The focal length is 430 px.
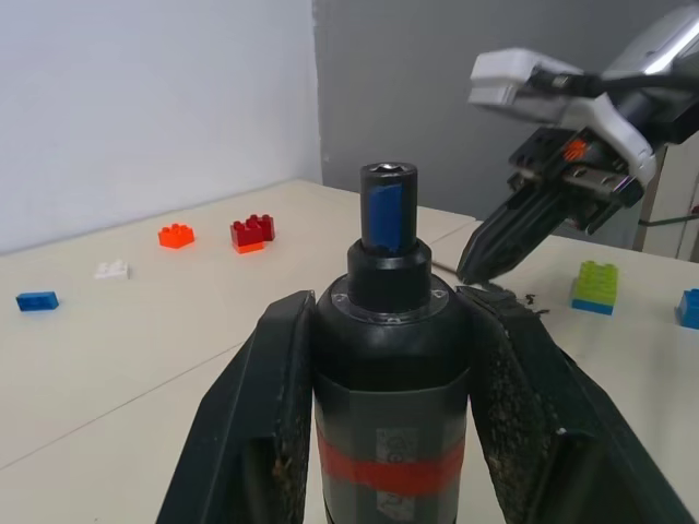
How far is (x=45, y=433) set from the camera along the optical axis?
0.840 ft

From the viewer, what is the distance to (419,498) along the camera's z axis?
0.084 metres

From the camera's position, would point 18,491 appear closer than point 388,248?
No

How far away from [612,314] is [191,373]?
0.335m

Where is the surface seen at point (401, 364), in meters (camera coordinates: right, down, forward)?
(0.009, 0.017, 0.076)

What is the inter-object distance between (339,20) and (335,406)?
80.9 cm

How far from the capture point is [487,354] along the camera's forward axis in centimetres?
7.8

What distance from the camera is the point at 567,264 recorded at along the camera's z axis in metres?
0.435

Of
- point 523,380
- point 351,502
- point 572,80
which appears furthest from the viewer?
point 572,80

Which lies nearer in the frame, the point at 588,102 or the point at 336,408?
the point at 336,408

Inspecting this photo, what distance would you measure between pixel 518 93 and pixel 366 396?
0.582 ft

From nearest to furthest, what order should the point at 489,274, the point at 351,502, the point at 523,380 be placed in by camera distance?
1. the point at 523,380
2. the point at 351,502
3. the point at 489,274

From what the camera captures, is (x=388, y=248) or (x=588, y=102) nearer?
(x=388, y=248)

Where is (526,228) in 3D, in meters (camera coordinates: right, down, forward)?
(0.103, -0.022, 0.249)

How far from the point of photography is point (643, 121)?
0.736 ft

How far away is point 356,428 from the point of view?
3.22 inches

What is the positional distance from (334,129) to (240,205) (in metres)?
0.256

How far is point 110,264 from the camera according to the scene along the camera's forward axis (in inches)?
18.95

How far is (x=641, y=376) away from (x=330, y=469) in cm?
28.1

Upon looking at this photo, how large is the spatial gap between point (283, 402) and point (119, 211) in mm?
656

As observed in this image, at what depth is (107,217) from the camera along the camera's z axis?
61.4 centimetres

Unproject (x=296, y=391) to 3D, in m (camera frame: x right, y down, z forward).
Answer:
(-0.008, 0.020, 0.068)

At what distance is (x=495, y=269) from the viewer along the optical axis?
0.856 feet
